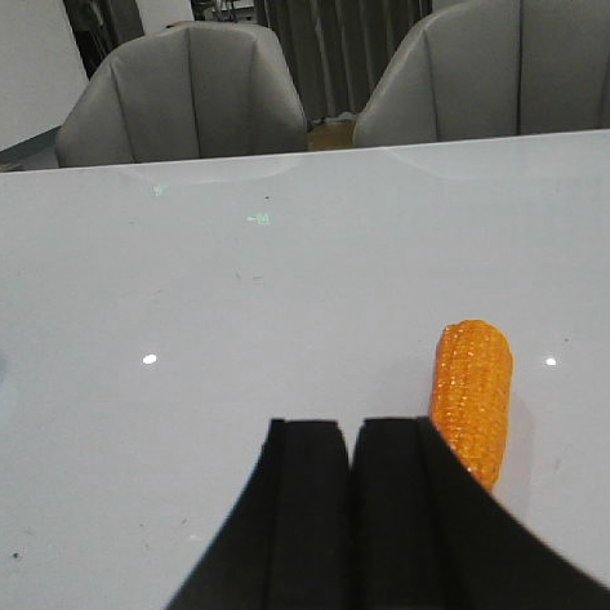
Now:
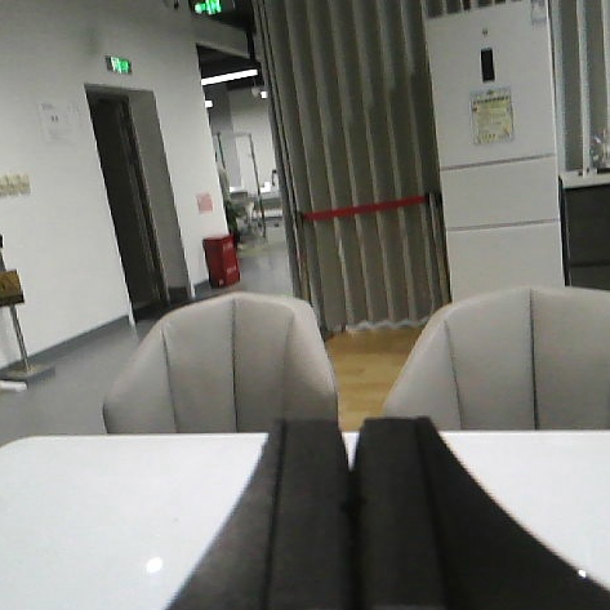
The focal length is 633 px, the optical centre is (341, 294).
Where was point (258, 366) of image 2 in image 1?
[220, 105]
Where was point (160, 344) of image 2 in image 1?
[110, 83]
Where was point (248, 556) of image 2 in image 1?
on the gripper
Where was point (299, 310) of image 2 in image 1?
[262, 36]
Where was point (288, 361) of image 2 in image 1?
[252, 95]
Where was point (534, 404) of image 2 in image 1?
[517, 123]
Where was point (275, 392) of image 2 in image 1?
[240, 133]
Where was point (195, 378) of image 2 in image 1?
[153, 121]
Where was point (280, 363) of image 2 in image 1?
[244, 97]
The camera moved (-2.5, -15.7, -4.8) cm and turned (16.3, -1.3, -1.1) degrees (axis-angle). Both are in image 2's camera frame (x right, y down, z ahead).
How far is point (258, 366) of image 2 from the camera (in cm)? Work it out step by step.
In image 1: (220, 105)
Lens distortion: small
Corrected for the turn = (220, 105) rotated by (-16.3, 1.3, 1.1) degrees = (241, 289)
Disparity in y = 289 − 366 = -77 px
Pixels from centre = 289 − 294 = -5 px
Depth = (focal length × move down − pixels from centre × move ahead) ÷ disparity = (633 × (-15.7) − (-5) × (-4.8)) ÷ (-77) = (-9938.1 − 24) ÷ (-77) = -9962.1 ÷ (-77) = 129.4 cm
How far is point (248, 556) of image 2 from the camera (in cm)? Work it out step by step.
In image 1: it moves with the camera, so can't triangulate
Depth by eye ≈ 7.7 cm
